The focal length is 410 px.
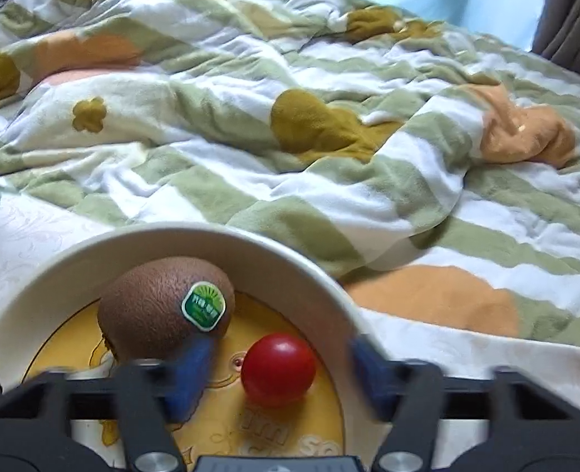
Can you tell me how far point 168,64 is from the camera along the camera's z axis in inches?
27.11

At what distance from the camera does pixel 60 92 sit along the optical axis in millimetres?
595

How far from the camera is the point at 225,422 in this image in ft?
0.55

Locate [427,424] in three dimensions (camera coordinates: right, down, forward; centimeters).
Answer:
(2.6, 3.5, 6.8)

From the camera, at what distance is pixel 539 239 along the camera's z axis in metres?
0.50

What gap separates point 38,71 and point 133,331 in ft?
2.56

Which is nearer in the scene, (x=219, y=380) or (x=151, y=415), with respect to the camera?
(x=151, y=415)

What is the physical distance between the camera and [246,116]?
56.4cm

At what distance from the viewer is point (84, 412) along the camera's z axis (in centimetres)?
7.9

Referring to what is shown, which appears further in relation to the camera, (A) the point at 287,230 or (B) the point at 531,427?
(A) the point at 287,230

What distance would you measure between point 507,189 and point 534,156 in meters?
0.10

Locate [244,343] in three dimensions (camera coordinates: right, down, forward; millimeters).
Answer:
(-22, 51, 191)

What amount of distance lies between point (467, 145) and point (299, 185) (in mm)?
262

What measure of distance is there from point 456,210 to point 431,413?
1.619 feet

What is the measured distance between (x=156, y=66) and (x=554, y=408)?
0.78 m

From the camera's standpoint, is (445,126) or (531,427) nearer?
(531,427)

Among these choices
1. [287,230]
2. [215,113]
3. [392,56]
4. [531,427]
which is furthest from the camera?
[392,56]

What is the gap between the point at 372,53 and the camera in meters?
0.77

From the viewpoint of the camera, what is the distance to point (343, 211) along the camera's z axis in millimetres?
412

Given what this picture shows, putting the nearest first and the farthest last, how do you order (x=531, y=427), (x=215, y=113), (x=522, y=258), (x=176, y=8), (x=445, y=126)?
(x=531, y=427) → (x=522, y=258) → (x=445, y=126) → (x=215, y=113) → (x=176, y=8)

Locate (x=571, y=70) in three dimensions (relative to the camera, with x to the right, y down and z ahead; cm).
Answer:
(79.5, -46.8, 90.3)

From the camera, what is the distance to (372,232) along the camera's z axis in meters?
0.41

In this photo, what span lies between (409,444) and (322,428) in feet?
0.37
